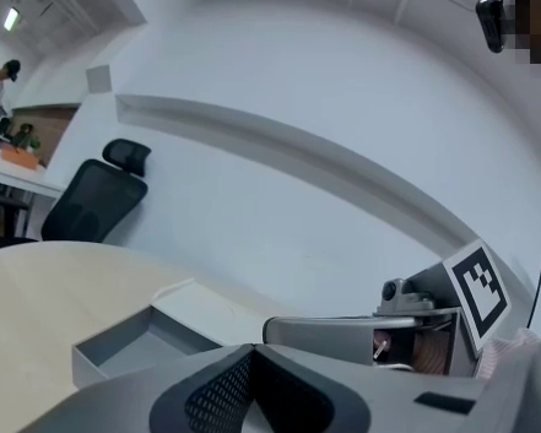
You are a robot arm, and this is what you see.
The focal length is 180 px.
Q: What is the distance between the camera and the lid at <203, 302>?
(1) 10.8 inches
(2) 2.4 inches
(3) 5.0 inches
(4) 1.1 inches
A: 1
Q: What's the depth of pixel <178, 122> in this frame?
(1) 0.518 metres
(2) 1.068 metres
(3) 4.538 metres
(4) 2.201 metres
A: 2
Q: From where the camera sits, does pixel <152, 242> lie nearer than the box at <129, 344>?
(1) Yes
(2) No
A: 2
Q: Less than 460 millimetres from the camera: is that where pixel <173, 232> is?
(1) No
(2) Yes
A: 1
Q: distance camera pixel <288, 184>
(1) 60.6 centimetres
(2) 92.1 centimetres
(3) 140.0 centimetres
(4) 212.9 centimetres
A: 2
